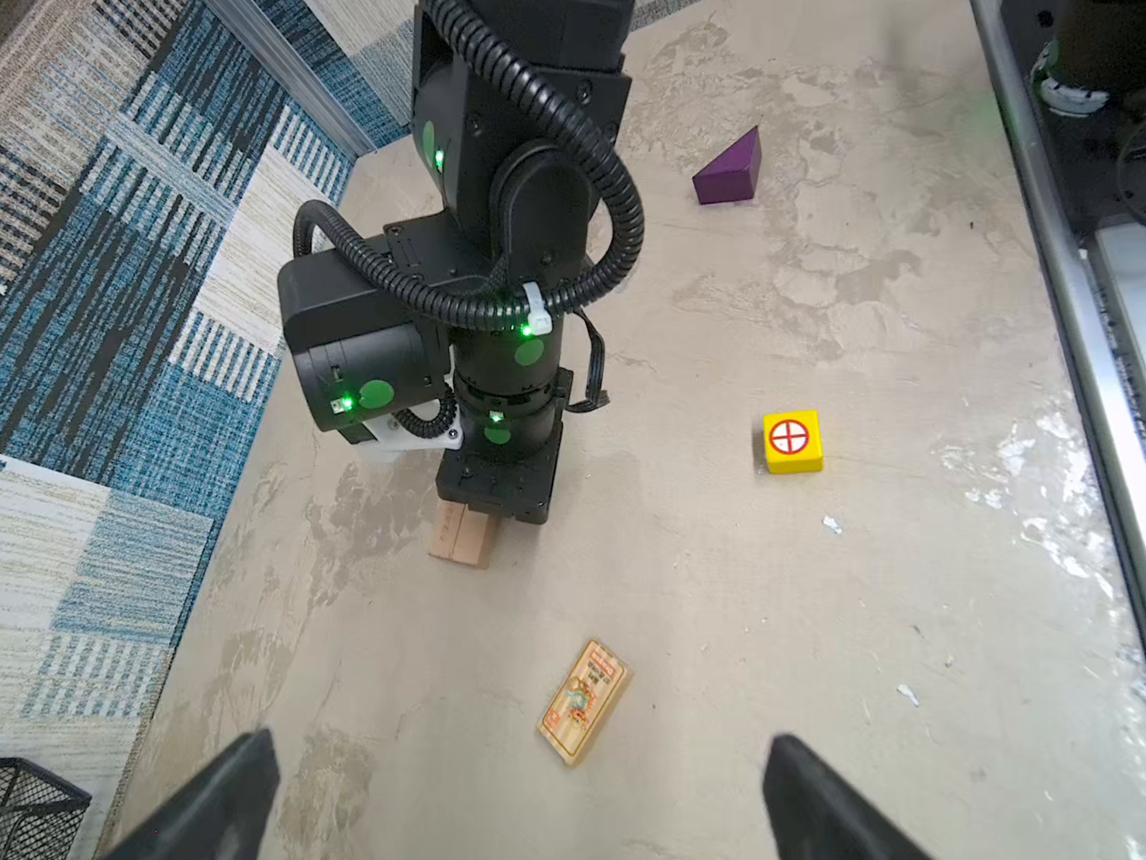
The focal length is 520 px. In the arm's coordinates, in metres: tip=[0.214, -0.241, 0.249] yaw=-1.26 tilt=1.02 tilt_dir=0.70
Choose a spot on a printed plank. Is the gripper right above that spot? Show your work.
Printed plank: at (584, 701)
Spot straight below the gripper: (753, 688)
Error right in the image ≈ -0.091 m
Error up in the image ≈ -0.006 m
Image right, in the arm's axes = (cos(yaw), sin(yaw)) = (cos(-1.26), sin(-1.26)) = (0.306, -0.952)
Image up, in the arm's axes = (-sin(yaw), cos(yaw)) = (0.952, 0.306)
Move = error right × image right + error up × image up = -0.091 × (0.306, -0.952) + (-0.006) × (0.952, 0.306) = (-0.034, 0.085) m
New position = tip + move = (0.214, -0.241) + (-0.034, 0.085) = (0.180, -0.156) m
Length of the move = √((-0.034)² + 0.085²) = 0.092 m
Lined up (within 0.02 m)? 0.092 ≥ 0.02, so no
